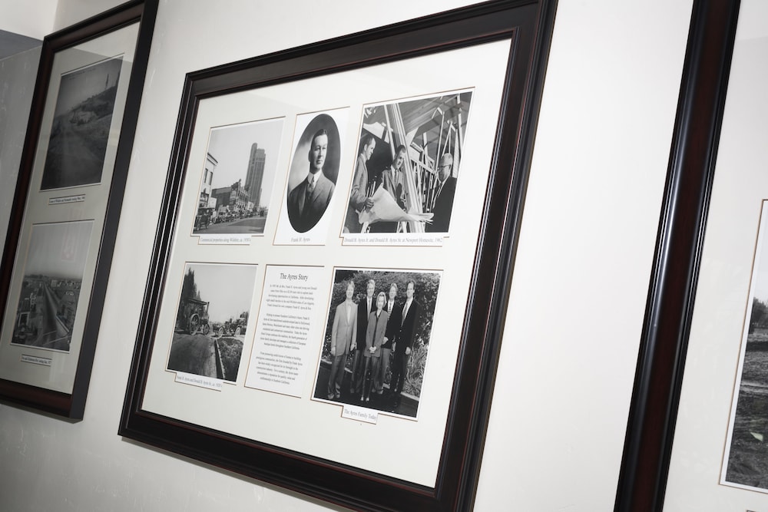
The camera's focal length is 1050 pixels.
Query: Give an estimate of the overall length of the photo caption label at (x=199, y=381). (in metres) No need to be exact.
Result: roughly 0.09 metres
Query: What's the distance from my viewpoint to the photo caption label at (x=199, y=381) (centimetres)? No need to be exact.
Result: roughly 198 centimetres
